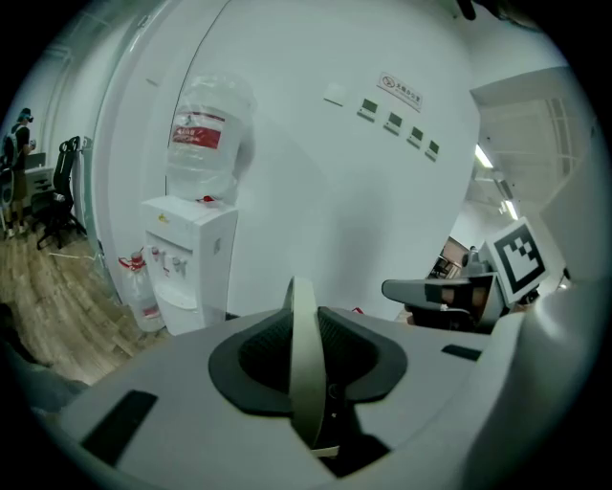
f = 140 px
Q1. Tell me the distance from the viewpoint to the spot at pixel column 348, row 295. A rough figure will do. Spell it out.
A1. seventy-nine centimetres

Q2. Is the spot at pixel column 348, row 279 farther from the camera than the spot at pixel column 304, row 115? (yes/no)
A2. yes

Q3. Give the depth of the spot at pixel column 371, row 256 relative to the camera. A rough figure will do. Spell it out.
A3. seventy centimetres

